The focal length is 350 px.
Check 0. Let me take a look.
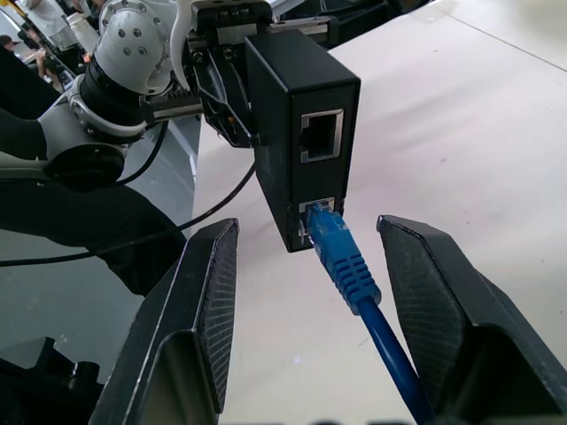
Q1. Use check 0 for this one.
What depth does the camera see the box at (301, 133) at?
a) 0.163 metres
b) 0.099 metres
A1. b

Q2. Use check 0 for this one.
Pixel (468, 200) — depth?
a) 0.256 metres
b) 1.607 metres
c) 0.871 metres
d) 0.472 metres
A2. a

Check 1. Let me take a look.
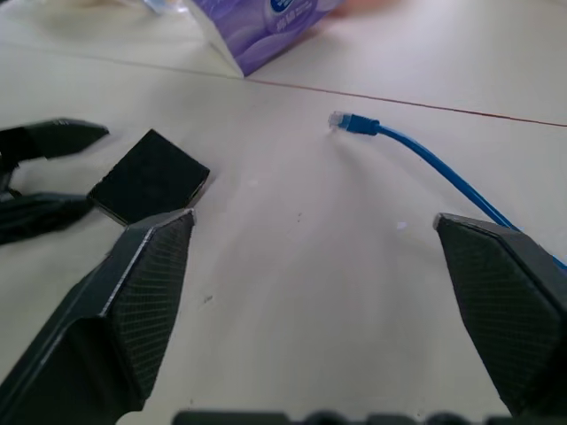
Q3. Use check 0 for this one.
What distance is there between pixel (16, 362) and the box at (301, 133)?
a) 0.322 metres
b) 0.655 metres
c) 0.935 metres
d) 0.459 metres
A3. b

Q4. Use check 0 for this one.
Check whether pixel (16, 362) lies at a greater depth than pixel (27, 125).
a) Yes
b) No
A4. a

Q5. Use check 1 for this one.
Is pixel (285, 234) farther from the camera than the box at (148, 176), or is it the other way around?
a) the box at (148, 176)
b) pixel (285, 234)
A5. a

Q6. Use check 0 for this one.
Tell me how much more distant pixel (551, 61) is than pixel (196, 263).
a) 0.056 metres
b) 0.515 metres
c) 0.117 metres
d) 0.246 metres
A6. d

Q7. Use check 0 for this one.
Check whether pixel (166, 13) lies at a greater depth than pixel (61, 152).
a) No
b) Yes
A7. a

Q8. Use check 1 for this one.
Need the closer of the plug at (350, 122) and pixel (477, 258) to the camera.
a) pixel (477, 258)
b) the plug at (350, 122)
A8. a

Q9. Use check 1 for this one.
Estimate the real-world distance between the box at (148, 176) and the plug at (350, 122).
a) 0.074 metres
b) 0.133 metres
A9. b

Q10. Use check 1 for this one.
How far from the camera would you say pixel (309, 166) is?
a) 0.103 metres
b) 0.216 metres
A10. b

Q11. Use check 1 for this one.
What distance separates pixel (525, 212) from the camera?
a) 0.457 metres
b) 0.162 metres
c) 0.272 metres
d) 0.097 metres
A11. b

